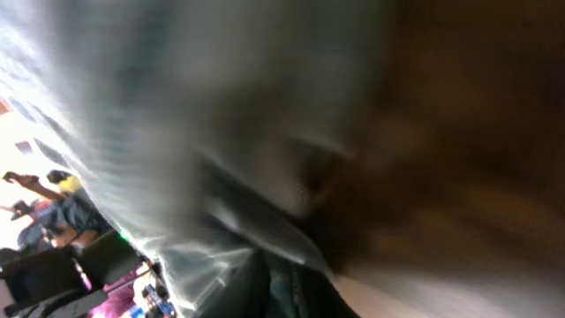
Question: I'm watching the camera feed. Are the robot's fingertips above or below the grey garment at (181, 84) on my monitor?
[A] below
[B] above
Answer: A

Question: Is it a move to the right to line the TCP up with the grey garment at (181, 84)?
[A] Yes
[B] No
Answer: B

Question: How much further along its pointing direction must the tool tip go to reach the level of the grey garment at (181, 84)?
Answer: 1.1 centimeters.

